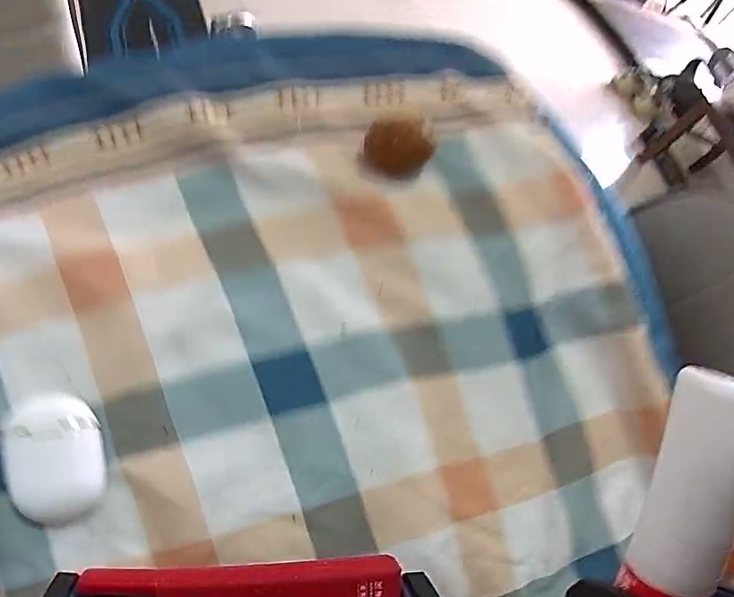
Find the checked cloth. Give the pixel, then the depth in inches. Not visible? Then just say 'not visible'. Answer: 324,364, 10.6 inches
is the camera less than 20 inches away from the spot at 413,306 Answer: yes
Can you see a white earbud case? Answer: yes
Find the distance between the spot at 213,313 and the spot at 246,243. [inches] Just the number. Answer: 1.7
